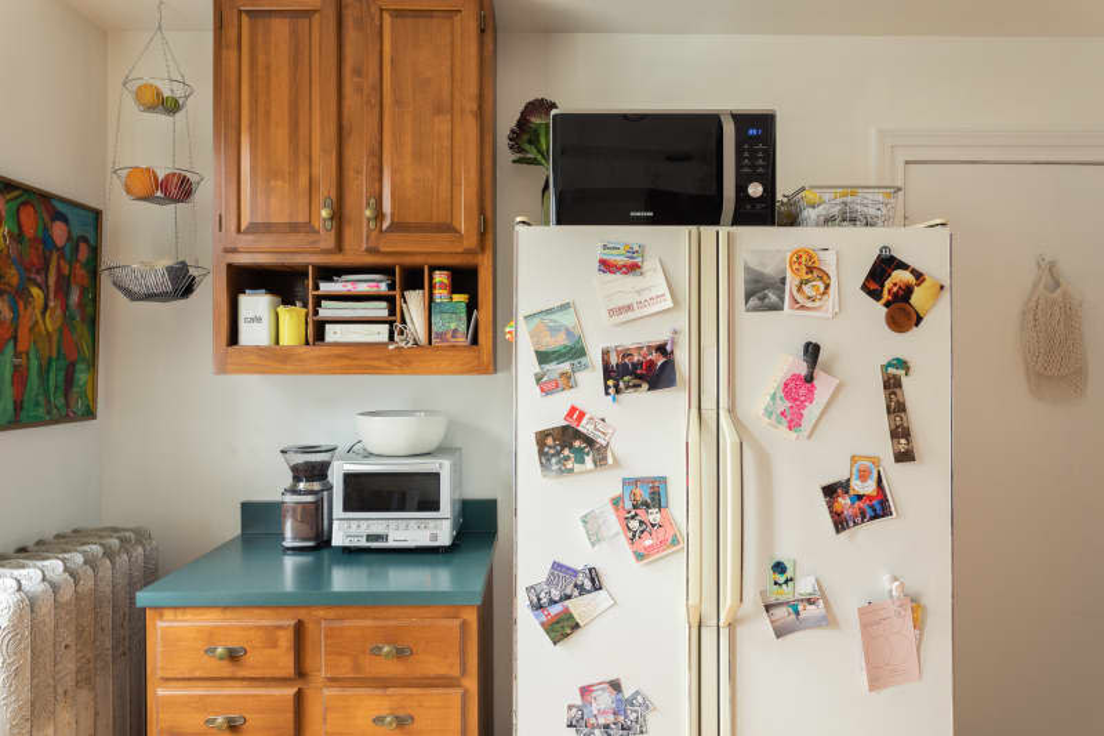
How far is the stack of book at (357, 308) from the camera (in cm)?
199.2
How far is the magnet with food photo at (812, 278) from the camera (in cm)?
153.3
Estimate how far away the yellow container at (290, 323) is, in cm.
198.8
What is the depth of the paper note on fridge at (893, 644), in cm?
151.8
